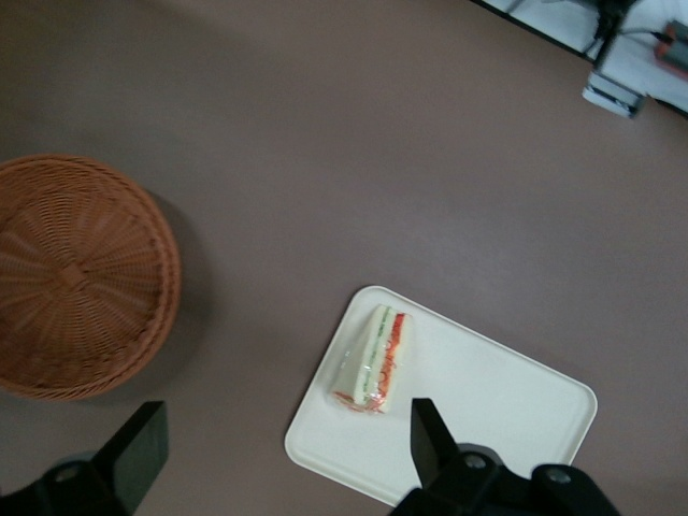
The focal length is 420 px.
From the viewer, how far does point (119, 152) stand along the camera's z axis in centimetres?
54.3

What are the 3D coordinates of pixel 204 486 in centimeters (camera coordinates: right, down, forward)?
(-19.4, 30.4, 56.6)

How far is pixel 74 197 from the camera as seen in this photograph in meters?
0.526

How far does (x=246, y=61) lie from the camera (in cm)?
54.9

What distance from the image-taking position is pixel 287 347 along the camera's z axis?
56.6cm

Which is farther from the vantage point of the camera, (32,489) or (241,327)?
(241,327)

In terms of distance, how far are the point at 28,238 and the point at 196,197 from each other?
0.214 metres

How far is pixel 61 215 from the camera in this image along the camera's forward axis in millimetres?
525

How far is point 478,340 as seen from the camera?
576 mm

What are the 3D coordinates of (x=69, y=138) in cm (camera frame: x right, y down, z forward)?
(-36.1, -16.3, 53.9)

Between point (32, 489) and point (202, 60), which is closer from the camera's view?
point (32, 489)

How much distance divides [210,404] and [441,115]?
19.77 inches

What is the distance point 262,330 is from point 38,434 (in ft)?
1.071

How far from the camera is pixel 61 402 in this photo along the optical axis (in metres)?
0.551

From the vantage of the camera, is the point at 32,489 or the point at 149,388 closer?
the point at 32,489

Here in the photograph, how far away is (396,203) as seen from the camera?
56.6cm

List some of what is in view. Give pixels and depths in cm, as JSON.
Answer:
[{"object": "sandwich", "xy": [374, 359], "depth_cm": 53.1}, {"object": "cream tray", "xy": [505, 397], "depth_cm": 58.0}, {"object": "reddish-brown wicker basket", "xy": [75, 280], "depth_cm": 53.0}]

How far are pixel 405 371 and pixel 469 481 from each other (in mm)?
490
